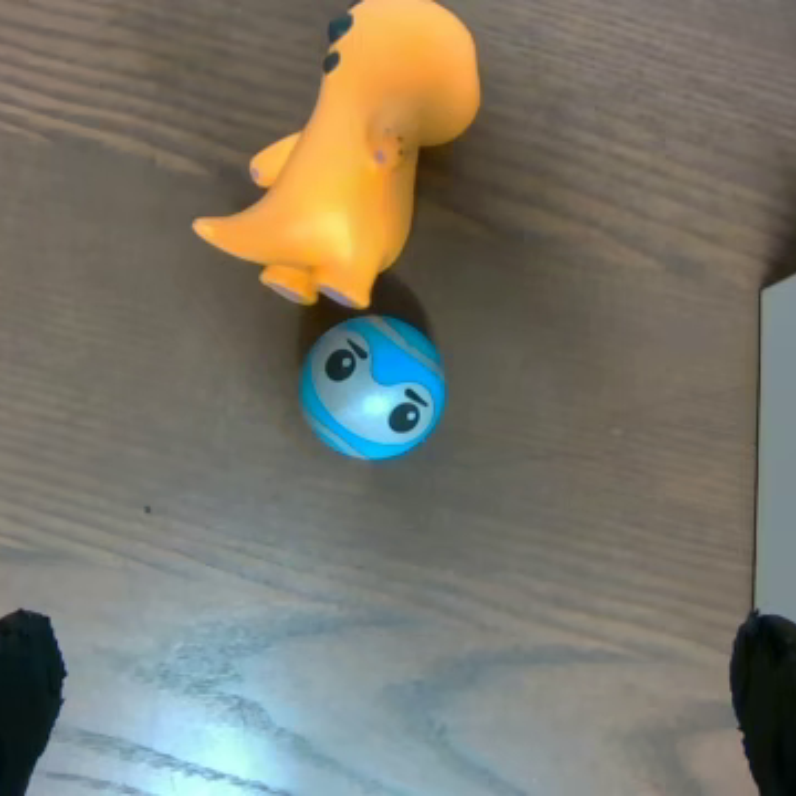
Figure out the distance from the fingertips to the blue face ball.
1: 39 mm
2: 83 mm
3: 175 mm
3
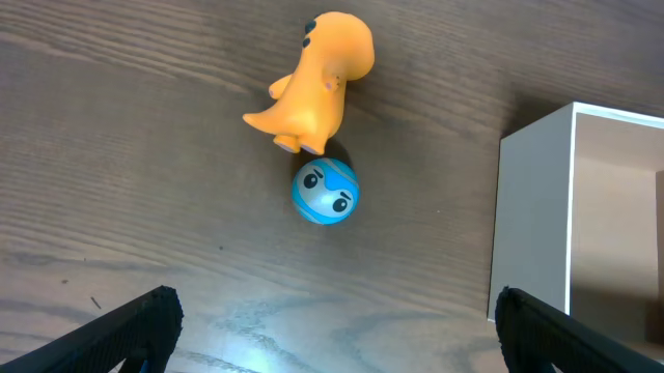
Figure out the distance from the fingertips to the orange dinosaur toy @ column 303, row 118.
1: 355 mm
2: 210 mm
2
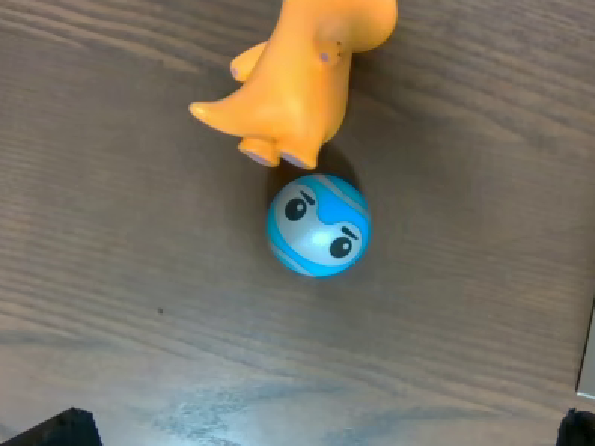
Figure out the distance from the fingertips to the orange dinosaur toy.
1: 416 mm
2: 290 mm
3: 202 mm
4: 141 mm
3
